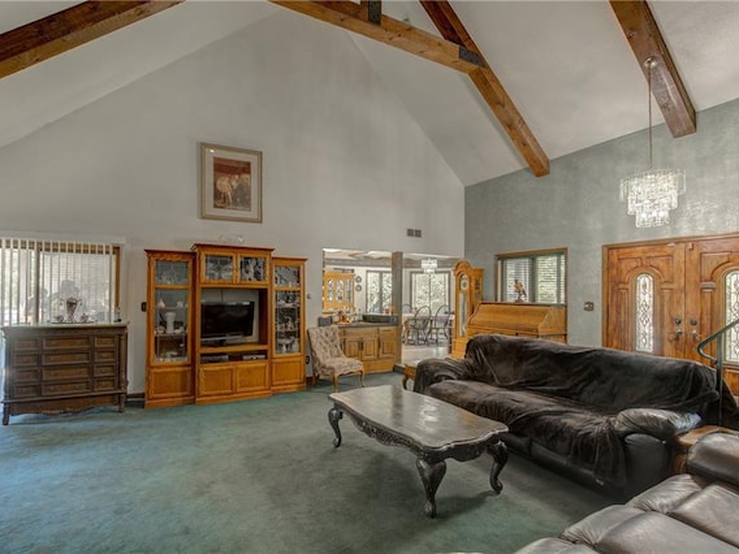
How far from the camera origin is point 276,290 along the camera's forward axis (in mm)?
5731

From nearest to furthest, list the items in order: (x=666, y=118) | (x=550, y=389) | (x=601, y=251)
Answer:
(x=550, y=389) < (x=666, y=118) < (x=601, y=251)

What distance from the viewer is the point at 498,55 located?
5440 mm

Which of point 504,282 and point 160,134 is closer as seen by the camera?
point 160,134

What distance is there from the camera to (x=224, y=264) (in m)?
5.21

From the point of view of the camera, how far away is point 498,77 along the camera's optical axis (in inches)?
226

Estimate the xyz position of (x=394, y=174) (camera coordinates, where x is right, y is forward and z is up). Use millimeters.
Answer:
(437, 7124, 1814)

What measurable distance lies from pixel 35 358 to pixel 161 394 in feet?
4.54

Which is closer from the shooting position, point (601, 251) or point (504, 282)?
point (601, 251)

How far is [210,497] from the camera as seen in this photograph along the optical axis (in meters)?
2.76

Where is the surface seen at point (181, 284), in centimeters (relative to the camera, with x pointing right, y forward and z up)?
(-246, 511, -9)

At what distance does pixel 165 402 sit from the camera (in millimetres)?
4908

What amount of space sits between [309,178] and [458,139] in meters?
2.82

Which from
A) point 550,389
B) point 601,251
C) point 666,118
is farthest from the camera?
point 601,251

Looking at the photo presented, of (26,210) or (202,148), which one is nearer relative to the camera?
(26,210)

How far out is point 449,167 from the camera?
7.81m

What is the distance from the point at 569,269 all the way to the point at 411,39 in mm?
3961

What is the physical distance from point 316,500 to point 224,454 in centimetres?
117

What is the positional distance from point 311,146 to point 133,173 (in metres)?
2.59

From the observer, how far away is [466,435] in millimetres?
2725

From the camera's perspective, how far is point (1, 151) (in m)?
4.42

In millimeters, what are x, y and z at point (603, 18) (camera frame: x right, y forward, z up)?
(2512, 4431, 2789)

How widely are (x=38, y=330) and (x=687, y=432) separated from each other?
594cm
